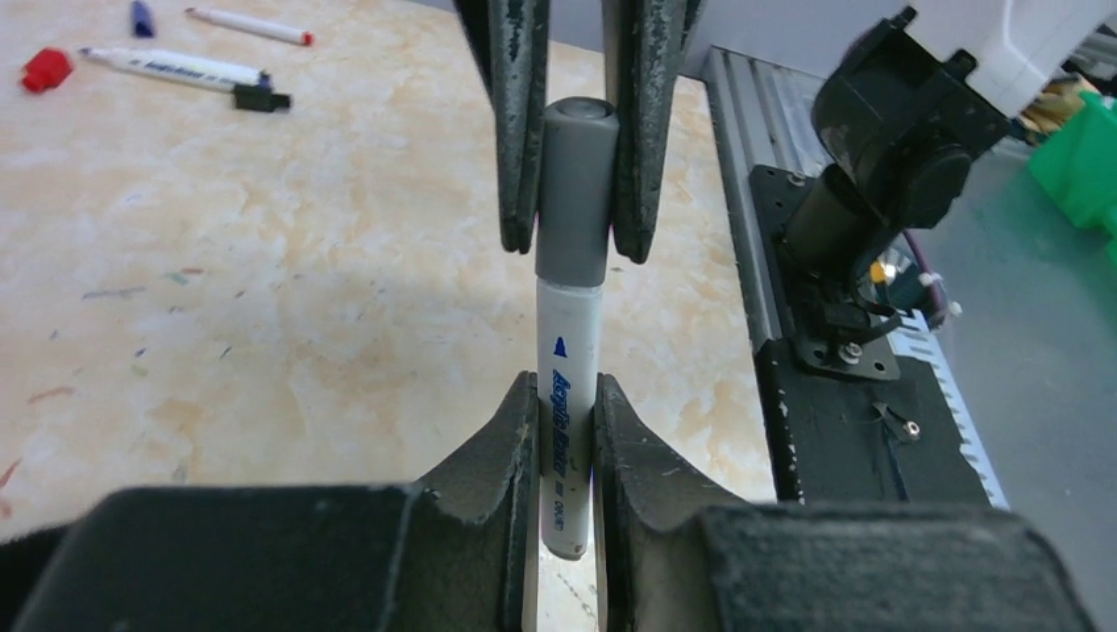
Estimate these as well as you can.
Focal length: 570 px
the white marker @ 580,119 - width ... 1.2 cm
